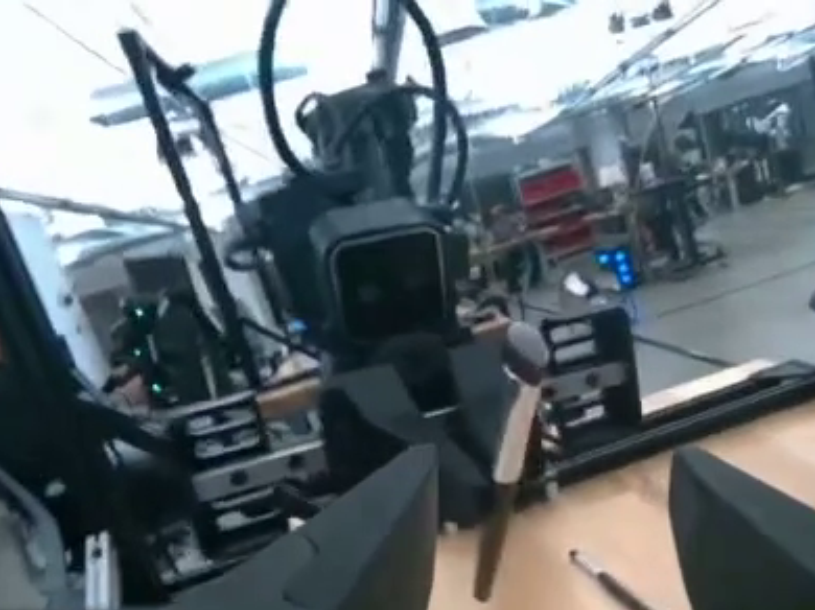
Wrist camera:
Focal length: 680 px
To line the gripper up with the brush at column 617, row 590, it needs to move 8 cm to the right.
